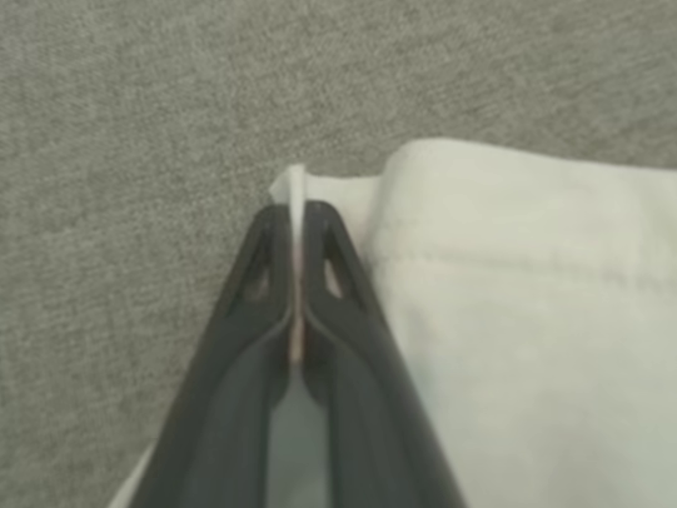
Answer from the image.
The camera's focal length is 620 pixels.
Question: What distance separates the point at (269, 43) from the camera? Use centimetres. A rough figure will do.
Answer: About 10cm.

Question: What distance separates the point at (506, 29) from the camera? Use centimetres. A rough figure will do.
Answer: About 10cm.

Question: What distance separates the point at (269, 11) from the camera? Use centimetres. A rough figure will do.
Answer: About 11cm.

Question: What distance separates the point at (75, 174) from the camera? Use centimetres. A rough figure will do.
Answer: About 10cm.

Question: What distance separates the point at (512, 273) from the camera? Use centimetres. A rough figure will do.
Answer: About 9cm.

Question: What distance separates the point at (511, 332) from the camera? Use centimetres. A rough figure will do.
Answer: About 9cm.

